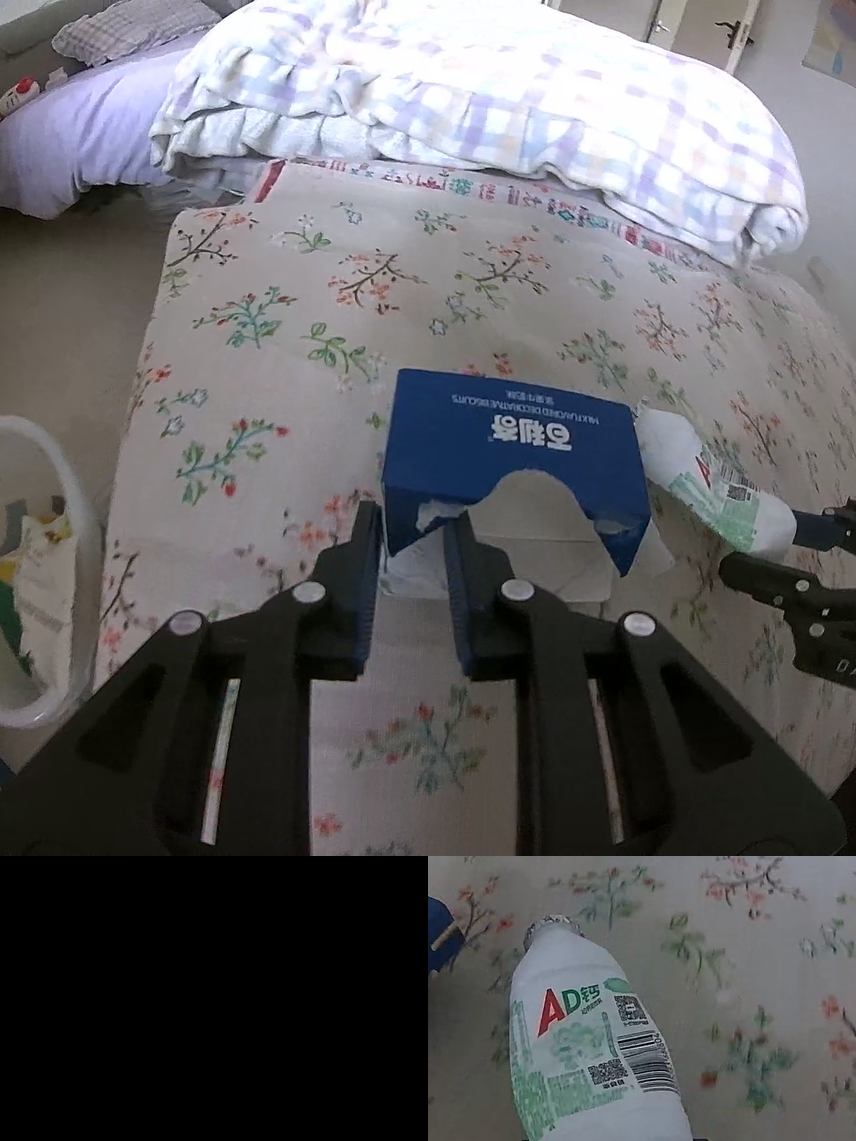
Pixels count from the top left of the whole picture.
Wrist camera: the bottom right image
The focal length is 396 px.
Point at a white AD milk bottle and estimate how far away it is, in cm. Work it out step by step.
Pixel: (594, 1061)
Edges: (511, 1090), (666, 1041)
Size in the image = √((666 - 511)² + (1090 - 1041)²) = 163 px
True size ≈ 4.8 cm
Depth = focal length · true size / size in the image = 396 · 4.8 / 163 = 11.7 cm
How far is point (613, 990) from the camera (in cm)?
12.1
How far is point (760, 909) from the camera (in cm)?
17.7
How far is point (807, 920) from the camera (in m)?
0.172
